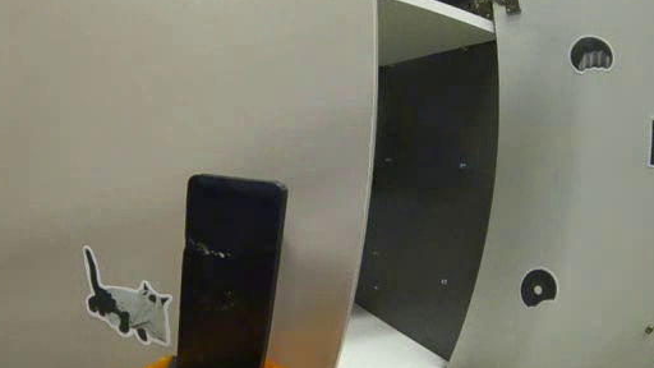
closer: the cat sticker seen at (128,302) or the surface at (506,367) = the cat sticker seen at (128,302)
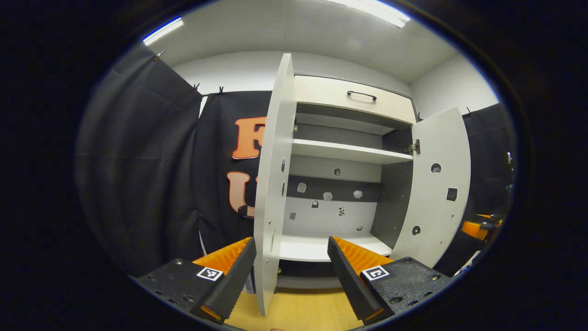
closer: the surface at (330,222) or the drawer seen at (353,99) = the drawer seen at (353,99)
